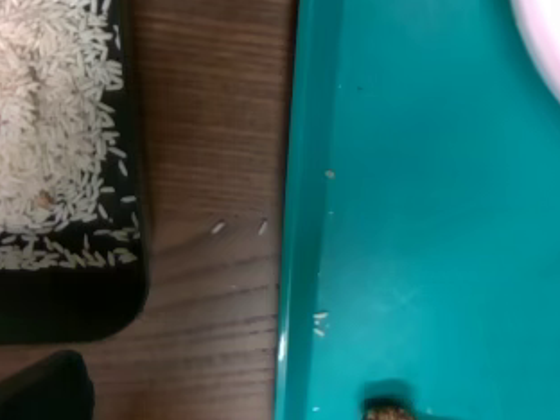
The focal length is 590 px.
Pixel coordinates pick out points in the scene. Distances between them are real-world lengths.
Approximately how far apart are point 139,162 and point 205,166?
0.025 m

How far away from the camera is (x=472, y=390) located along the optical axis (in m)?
0.274

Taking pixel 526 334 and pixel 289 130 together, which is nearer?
pixel 289 130

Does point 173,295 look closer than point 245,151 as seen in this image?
No

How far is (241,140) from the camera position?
0.236m

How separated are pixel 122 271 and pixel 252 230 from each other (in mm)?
55

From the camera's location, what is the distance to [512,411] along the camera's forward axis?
278mm

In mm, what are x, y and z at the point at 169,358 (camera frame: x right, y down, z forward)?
(-48, 65, 272)

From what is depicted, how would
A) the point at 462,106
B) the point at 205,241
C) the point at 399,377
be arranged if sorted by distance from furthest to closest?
the point at 399,377
the point at 205,241
the point at 462,106

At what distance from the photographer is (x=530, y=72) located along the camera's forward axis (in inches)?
8.65

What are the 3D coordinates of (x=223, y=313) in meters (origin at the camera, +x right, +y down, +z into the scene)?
(-0.023, 0.045, 0.264)

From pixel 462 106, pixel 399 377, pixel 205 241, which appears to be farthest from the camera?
pixel 399 377

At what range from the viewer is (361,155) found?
23.4 centimetres

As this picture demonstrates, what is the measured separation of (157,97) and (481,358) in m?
0.185

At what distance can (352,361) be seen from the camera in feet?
0.882

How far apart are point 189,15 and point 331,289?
4.97 inches

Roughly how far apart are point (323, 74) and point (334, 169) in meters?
0.039

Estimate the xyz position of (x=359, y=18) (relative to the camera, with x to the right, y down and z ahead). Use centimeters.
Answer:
(3.0, -7.2, 21.5)

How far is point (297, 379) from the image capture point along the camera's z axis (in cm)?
26.7

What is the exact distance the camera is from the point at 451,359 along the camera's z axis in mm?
268

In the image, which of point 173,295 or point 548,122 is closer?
point 548,122

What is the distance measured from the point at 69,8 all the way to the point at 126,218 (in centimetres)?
8.2

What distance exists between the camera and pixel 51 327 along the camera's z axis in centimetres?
23.3
